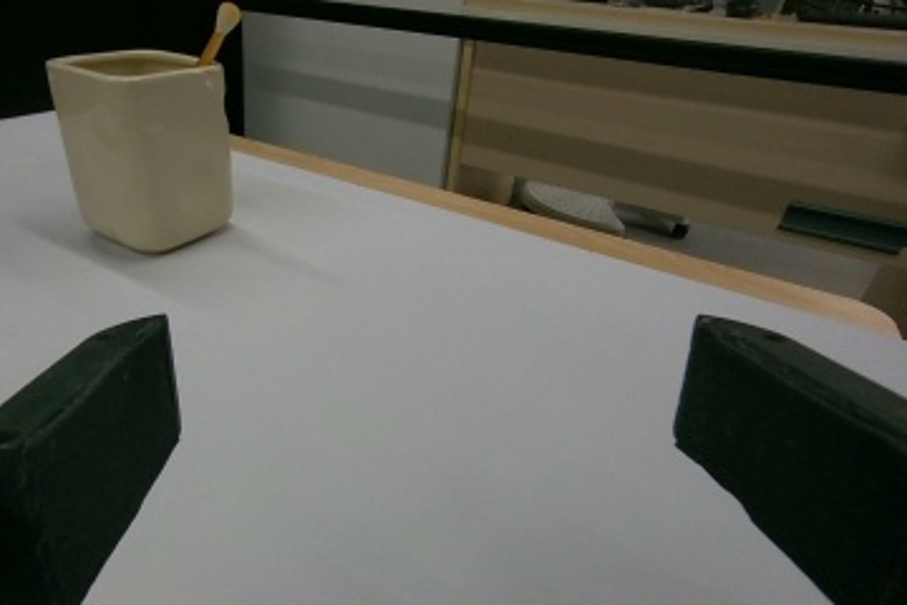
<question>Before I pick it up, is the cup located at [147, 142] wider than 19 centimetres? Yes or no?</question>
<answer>no</answer>
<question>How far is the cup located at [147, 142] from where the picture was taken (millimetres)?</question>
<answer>304 millimetres</answer>
